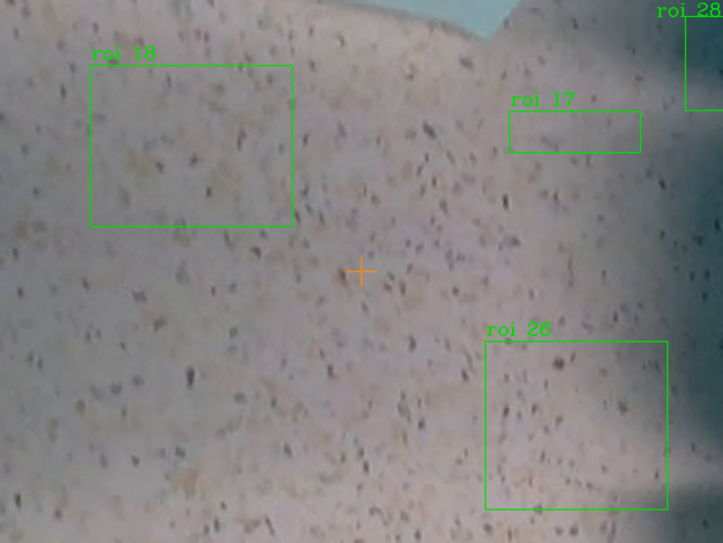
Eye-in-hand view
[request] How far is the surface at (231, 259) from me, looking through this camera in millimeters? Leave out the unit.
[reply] 251
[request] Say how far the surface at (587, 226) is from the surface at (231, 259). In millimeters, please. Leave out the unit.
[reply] 110
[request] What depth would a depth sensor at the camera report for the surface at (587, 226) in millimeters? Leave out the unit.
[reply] 297
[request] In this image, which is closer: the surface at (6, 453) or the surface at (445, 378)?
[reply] surface at (6, 453)
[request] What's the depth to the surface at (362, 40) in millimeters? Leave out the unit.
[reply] 282
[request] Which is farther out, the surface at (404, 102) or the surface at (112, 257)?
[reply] surface at (404, 102)
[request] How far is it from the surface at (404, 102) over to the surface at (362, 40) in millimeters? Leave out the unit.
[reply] 20
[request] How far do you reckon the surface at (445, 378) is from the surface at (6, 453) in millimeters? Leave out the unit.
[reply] 109
